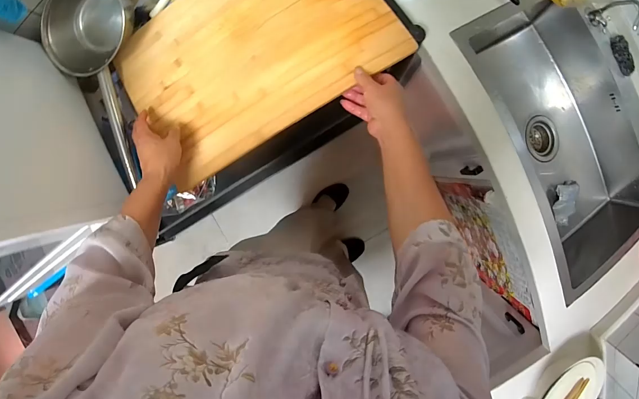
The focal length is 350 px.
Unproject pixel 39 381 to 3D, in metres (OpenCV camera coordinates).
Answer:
(-0.170, 0.118, 0.141)

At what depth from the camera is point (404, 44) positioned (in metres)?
0.48

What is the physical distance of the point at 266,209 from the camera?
1.32 meters

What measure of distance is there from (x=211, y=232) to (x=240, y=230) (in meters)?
0.14

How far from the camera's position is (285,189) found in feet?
4.21

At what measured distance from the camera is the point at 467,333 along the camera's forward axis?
11.51 inches

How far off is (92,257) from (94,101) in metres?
0.38

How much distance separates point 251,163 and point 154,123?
0.39m

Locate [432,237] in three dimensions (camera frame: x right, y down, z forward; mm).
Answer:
(121, 39, 351)

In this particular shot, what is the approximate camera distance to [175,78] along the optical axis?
51.5 cm

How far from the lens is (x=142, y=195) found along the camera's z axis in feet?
1.33

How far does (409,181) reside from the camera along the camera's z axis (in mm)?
387

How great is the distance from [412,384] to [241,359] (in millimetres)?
130

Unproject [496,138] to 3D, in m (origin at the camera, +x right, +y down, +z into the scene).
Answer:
(0.312, -0.104, 0.539)

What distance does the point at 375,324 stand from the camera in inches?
10.98

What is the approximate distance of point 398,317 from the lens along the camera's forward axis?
35.3cm

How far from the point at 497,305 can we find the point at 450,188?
382 millimetres
